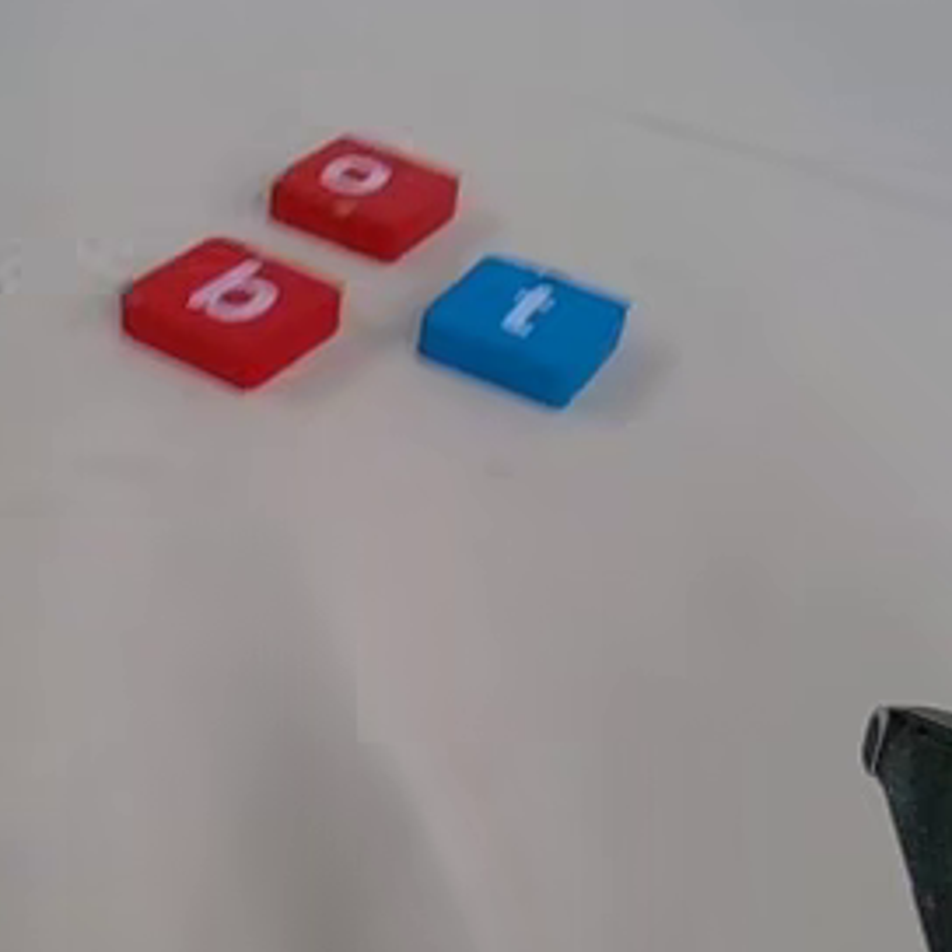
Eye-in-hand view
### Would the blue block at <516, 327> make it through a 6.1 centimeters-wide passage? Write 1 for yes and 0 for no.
1

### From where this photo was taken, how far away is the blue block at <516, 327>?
26.9 centimeters

